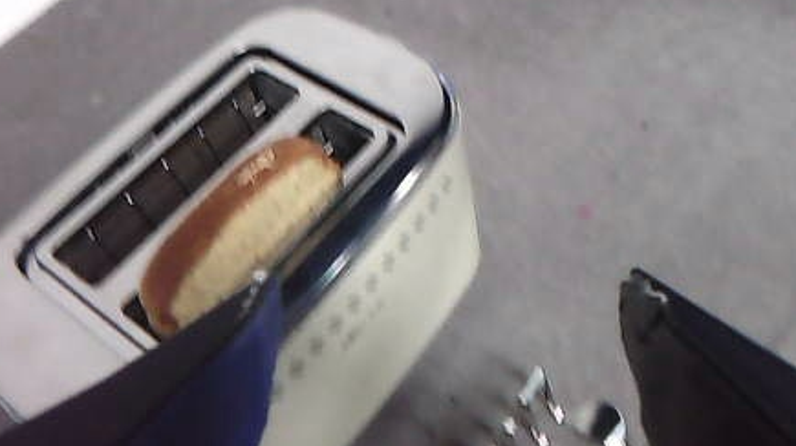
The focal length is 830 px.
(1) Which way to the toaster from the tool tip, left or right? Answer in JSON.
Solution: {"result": "left"}
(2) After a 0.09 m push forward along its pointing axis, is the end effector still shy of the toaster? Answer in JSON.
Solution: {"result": true}
